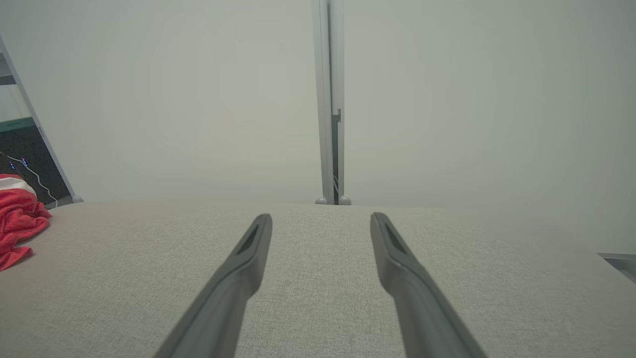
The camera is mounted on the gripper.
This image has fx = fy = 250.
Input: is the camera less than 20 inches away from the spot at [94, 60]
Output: Nope.
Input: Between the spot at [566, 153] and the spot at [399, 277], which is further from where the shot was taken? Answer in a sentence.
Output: The spot at [566, 153], it's more distant.
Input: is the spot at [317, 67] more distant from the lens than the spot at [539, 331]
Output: Yep.
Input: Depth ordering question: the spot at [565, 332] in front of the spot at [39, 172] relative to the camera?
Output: Yep.
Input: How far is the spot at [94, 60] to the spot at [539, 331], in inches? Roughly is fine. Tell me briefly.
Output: Just about 44 inches.
